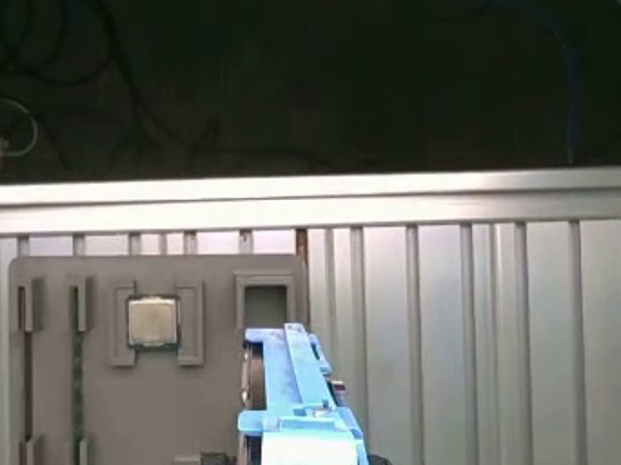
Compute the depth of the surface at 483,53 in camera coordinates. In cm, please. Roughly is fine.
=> 138cm
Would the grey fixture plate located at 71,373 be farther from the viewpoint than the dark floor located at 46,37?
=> no
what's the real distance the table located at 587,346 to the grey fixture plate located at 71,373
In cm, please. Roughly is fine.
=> 37cm
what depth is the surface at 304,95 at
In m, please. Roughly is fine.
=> 1.34m
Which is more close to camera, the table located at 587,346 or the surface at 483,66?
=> the table located at 587,346
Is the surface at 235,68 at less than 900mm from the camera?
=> no
